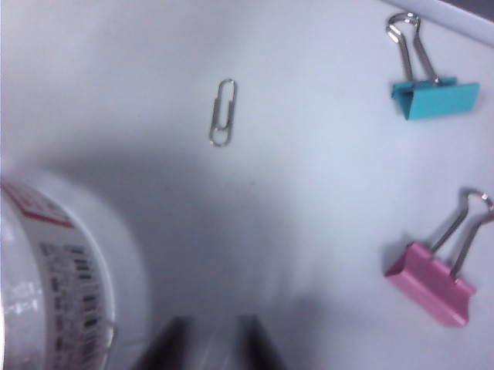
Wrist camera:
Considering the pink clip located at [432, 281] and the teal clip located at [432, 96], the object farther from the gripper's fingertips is the teal clip.
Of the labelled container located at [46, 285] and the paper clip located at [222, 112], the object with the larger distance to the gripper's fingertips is the paper clip.
